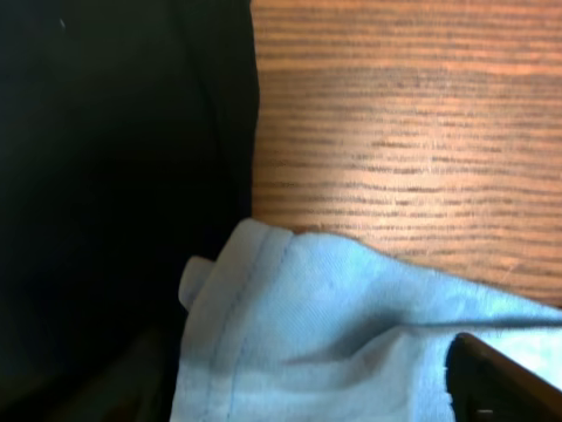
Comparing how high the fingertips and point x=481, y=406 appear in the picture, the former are higher.
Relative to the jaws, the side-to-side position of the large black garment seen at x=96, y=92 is 6.2 cm left.
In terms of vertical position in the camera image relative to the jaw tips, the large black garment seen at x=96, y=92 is further up.
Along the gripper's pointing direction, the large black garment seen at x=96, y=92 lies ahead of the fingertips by 4.6 cm.
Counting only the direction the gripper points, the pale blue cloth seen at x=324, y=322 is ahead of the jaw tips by 1.6 cm.
